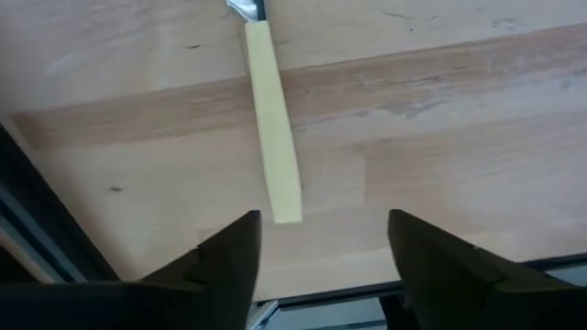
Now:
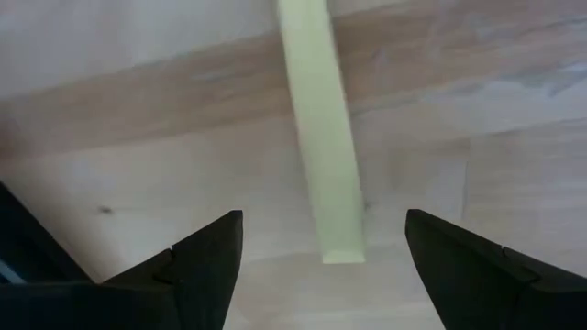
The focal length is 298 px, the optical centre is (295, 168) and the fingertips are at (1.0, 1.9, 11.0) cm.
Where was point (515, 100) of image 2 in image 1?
[388, 121]
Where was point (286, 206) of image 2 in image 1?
[245, 184]
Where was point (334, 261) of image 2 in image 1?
[281, 222]
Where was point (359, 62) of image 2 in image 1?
[297, 96]
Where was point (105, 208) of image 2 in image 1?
[115, 188]
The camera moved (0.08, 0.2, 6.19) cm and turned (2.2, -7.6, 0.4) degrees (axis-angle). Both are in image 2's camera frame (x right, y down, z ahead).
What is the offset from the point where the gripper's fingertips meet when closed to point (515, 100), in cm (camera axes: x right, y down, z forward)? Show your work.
Same point in image 1: (388, 121)
Lens distortion: small
Without the rotation = (388, 121) rotated by (-2.2, 7.6, -0.4) degrees = (433, 130)
Shift in x = 433 - 515 = -82 px
Pixels from centre = 433 - 295 = 138 px
Depth = (focal length * move right - pixels from centre * move ahead) / shift = (298 * 0.08 - 138 * 6.19) / (-82) = (23.84 - 854.22) / (-82) = -830.38 / (-82) = 10.1 cm
Right of the camera = (x - centre x) * depth / focal length = (515 - 295) * 10.1 / 298 = 7.5 cm
Down from the camera = (y - centre y) * depth / focal length = (100 - 168) * 10.1 / 298 = -2.3 cm
From the fingertips = (right, down, depth) - fingertips = (7.5, -2.3, 10.1) - (1.0, 1.9, 11.0) = (6.5, -4.2, -0.9) cm
Would the fingertips close on that exact spot? no
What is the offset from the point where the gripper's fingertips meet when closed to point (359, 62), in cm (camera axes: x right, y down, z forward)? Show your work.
Same point in image 1: (297, 96)
Lens distortion: small
Without the rotation = (297, 96) rotated by (-2.2, 7.6, -0.4) degrees = (336, 107)
Shift in y = 107 - 62 = 45 px
Pixels from centre = 107 - 168 = -61 px
Depth = (focal length * move down - pixels from centre * move ahead) / shift = (298 * 0.2 - (-61) * 6.19) / 45 = (59.6 - (-377.59)) / 45 = 437.19 / 45 = 9.7 cm
Right of the camera = (x - centre x) * depth / focal length = (359 - 295) * 9.7 / 298 = 2.1 cm
Down from the camera = (y - centre y) * depth / focal length = (62 - 168) * 9.7 / 298 = -3.5 cm
From the fingertips = (right, down, depth) - fingertips = (2.1, -3.5, 9.7) - (1.0, 1.9, 11.0) = (1.1, -5.4, -1.3) cm
Would the fingertips close on that exact spot? no
